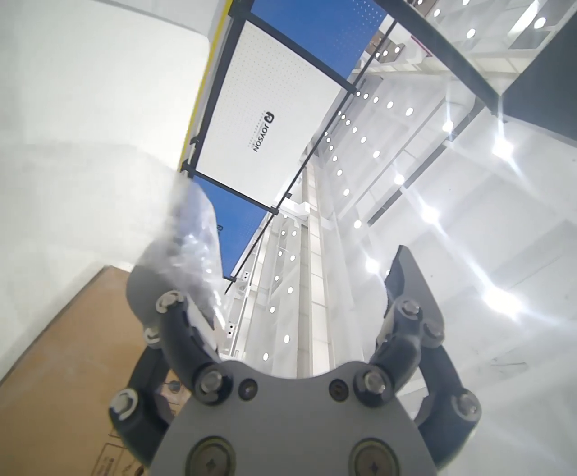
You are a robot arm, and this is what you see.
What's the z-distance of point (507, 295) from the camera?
390 cm

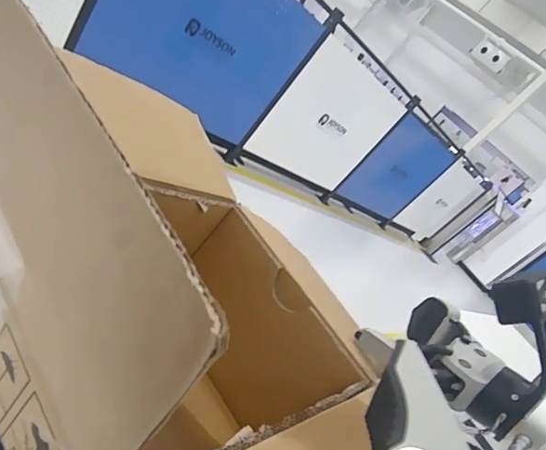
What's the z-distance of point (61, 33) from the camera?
229 cm

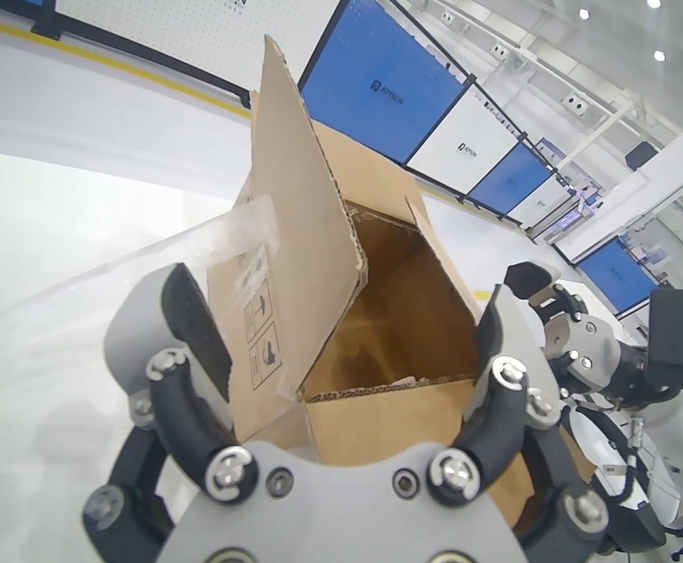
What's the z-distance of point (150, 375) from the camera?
8 cm

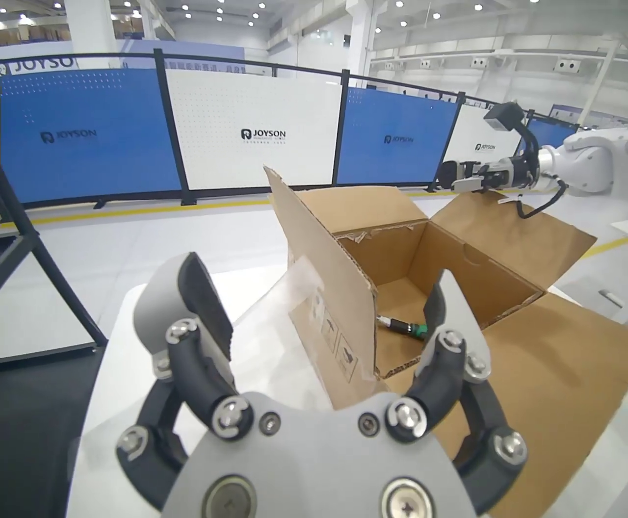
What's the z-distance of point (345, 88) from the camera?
213 cm

